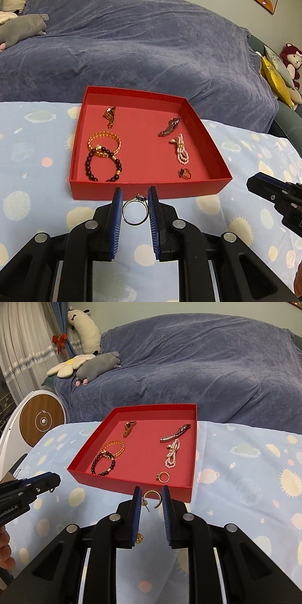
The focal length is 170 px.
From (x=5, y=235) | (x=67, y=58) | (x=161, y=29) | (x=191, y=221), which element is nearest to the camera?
(x=5, y=235)

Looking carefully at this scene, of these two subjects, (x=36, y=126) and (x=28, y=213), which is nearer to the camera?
(x=28, y=213)

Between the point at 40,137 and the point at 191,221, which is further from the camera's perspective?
the point at 40,137

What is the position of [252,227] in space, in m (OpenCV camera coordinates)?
(0.197, 0.142, 0.248)

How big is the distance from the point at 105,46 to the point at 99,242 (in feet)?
3.054

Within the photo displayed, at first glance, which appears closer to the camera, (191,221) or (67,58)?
(191,221)

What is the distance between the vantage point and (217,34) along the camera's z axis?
1084 mm

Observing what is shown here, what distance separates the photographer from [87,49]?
2.224 feet

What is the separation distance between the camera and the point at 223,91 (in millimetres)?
873

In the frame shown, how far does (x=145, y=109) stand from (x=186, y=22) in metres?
1.092

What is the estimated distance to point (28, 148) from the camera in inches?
9.16

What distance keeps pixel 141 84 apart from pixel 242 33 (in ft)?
4.440

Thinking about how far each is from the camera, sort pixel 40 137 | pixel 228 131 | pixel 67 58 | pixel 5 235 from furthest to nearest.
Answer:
pixel 67 58
pixel 228 131
pixel 40 137
pixel 5 235

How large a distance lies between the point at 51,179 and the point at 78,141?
2.84 inches

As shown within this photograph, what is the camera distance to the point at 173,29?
956mm

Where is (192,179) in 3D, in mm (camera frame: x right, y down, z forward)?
(75, 51, 287)

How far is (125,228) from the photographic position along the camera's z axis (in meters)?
0.200

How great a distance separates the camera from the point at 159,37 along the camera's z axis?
94.8 cm

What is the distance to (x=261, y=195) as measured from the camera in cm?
14.7

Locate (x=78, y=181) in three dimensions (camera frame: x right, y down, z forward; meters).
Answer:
(-0.081, 0.035, 0.173)

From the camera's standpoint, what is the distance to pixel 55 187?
0.676 ft

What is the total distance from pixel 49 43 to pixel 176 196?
95.0 centimetres

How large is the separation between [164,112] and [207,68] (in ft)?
2.374
